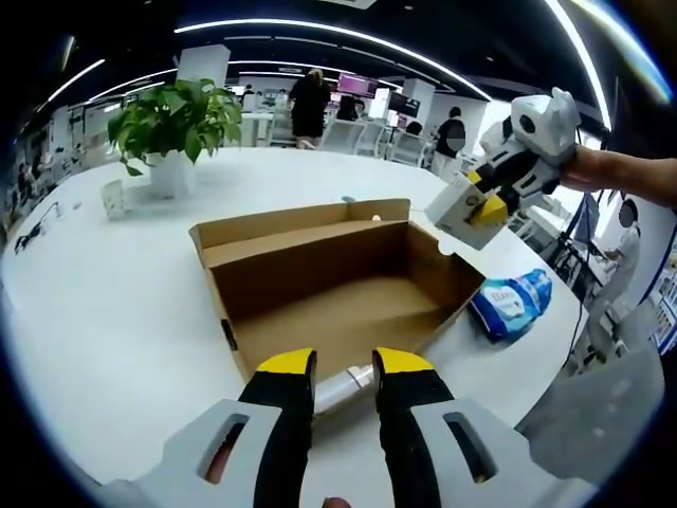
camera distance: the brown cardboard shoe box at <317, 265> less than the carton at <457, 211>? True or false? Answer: False.
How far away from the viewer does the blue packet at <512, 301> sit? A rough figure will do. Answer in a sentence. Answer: In camera coordinates, the blue packet at <512, 301> has a depth of 314 mm.
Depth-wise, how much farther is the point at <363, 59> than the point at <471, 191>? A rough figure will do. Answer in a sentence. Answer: Relative to the point at <471, 191>, the point at <363, 59> is further back by 3993 mm.
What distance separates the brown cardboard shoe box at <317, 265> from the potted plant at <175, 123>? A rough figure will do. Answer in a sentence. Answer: The Euclidean distance from the brown cardboard shoe box at <317, 265> to the potted plant at <175, 123> measures 417 mm.
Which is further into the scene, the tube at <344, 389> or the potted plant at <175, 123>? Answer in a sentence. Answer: Between the tube at <344, 389> and the potted plant at <175, 123>, the greater distance from the camera belongs to the potted plant.
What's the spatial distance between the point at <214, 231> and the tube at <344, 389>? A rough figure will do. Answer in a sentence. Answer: The tube at <344, 389> lies at a distance from the point at <214, 231> of about 284 mm.
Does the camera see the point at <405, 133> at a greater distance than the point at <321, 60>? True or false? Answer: False.
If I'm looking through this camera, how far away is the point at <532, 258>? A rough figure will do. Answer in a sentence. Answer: The scene depth at the point at <532, 258> is 576 mm.
